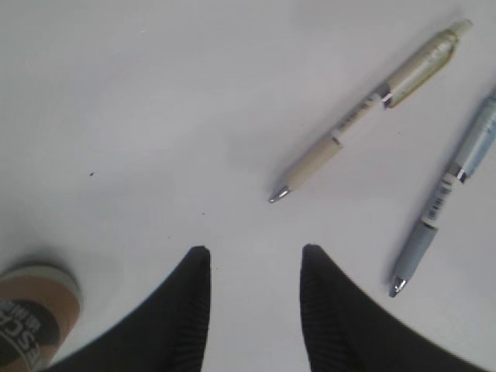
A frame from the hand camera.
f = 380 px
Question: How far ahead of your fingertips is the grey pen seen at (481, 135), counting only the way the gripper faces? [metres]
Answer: approx. 0.117 meters

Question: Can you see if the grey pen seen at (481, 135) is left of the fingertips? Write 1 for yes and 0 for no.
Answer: 0

